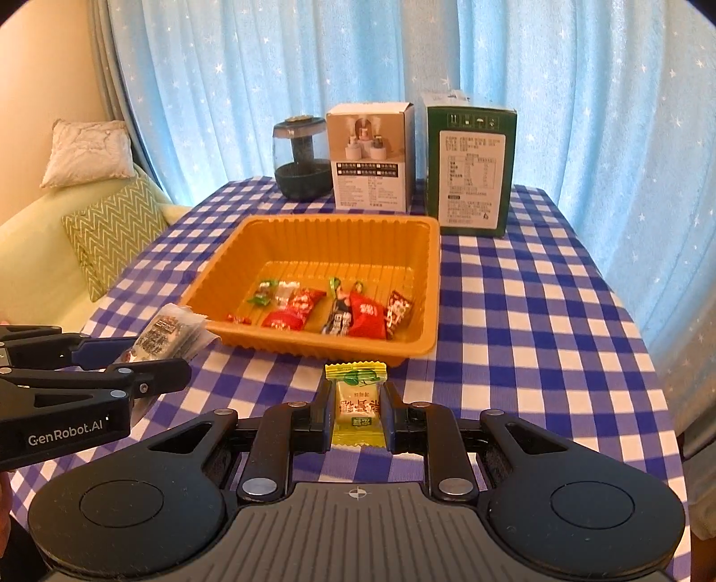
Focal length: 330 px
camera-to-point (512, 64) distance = 50.1 centimeters
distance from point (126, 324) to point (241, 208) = 35.4 centimeters
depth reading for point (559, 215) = 54.6 centimeters
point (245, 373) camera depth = 34.3 centimeters
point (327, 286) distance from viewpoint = 43.2 centimeters
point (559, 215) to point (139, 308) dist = 75.6 centimeters
